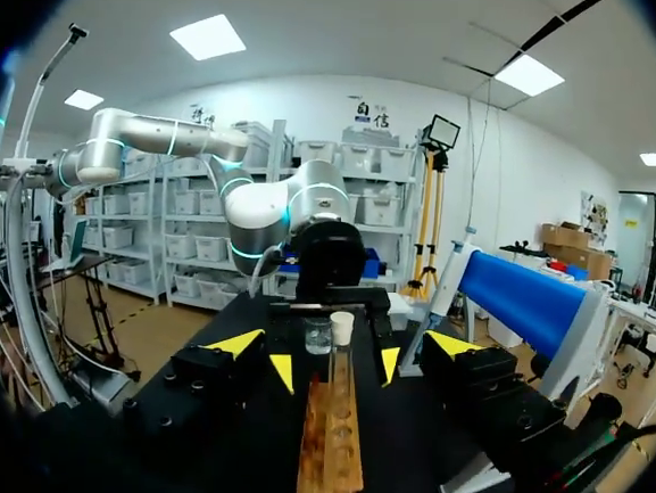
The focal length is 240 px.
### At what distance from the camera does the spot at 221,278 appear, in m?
2.248 m

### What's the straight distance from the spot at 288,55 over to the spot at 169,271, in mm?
2562 mm

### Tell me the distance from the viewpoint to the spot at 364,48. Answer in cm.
165.8 cm

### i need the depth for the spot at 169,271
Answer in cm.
220.3 cm

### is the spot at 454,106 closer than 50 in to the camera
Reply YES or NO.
NO

